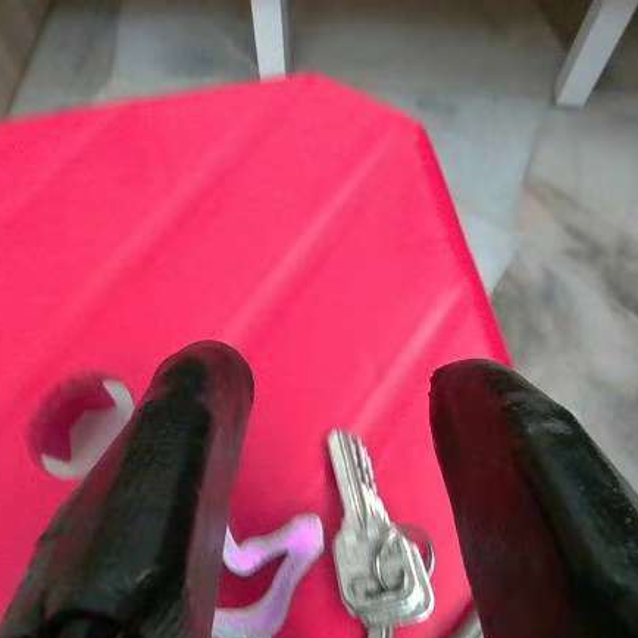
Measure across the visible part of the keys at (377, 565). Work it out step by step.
Actual size ≈ 2.4 cm
Edge pixels: (336, 568), (434, 563)
Size in pixels = √((434 - 336)² + (568 - 563)²) = 98 px
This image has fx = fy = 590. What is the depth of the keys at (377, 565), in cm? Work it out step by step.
Depth = focal length · actual size / size in pixels = 590 · 2.4 / 98 = 14.4 cm
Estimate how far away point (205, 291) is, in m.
0.175
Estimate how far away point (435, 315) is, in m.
0.175
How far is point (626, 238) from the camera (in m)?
0.701
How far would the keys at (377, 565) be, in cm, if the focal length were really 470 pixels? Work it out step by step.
Depth = focal length · actual size / size in pixels = 470 · 2.4 / 98 = 11.5 cm
